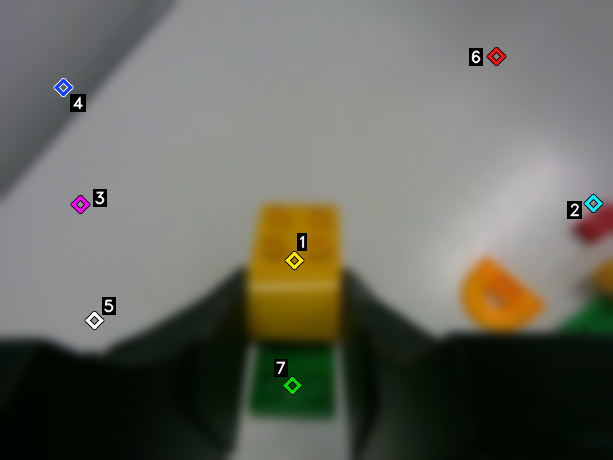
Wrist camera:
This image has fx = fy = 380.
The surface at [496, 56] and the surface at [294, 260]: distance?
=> 27.4 cm.
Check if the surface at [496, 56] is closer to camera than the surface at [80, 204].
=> Yep.
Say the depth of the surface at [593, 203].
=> 25.4 cm.
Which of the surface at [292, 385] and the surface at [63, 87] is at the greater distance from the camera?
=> The surface at [63, 87].
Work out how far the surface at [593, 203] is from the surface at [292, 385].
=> 24.6 cm.
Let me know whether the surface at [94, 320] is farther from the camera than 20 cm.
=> Yep.
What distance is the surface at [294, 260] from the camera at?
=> 13.1 cm.
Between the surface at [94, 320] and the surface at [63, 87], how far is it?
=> 30.2 cm.
